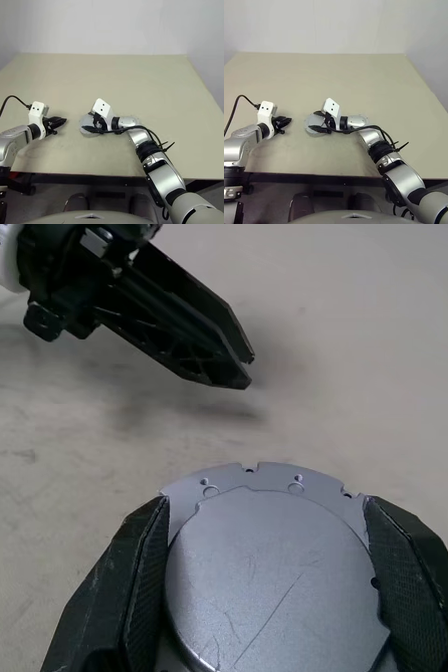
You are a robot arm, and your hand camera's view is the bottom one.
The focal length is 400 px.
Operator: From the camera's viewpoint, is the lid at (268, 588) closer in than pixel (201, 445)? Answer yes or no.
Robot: Yes
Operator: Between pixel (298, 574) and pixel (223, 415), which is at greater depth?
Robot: pixel (223, 415)
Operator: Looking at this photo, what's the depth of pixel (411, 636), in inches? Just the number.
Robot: 2.9
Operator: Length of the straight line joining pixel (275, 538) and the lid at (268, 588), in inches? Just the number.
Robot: 0.5
